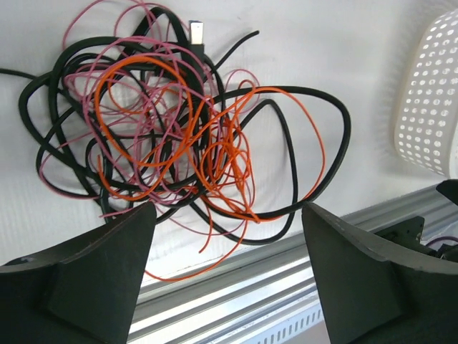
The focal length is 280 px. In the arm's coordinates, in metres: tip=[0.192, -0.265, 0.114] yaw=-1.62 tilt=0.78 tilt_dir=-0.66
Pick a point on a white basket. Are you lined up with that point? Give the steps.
White basket: pixel (425, 129)
Spot straight below the gripper: (171, 169)
Offset right in the picture ≈ 0.300 m
Offset up in the picture ≈ 0.021 m
Picture right, in the arm's axes = (cos(yaw), sin(yaw)) = (cos(-1.62), sin(-1.62)) = (-0.049, -0.999)
Picture up, in the arm's axes = (-sin(yaw), cos(yaw)) = (0.999, -0.049)
Move = offset right * picture right + offset up * picture up = 0.300 * (-0.049, -0.999) + 0.021 * (0.999, -0.049) = (0.006, -0.301) m
Goal = tip + move = (0.192, -0.265) + (0.006, -0.301) = (0.198, -0.566) m
Distance to move = sqrt(0.006^2 + (-0.301)^2) = 0.301 m
Lined up (within 0.02 m)? 0.301 >= 0.02, so no
